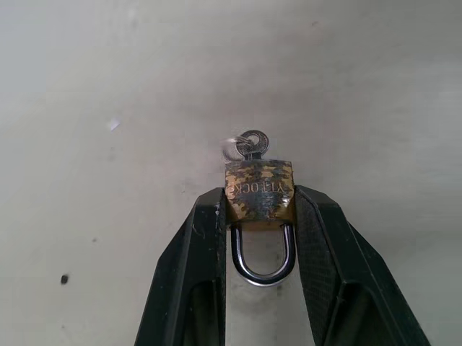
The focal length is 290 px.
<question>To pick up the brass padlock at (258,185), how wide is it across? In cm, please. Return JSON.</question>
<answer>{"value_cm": 2.0}</answer>
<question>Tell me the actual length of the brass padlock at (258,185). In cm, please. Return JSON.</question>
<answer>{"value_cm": 5.4}</answer>
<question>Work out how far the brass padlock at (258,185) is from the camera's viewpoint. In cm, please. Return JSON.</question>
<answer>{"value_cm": 9.0}</answer>
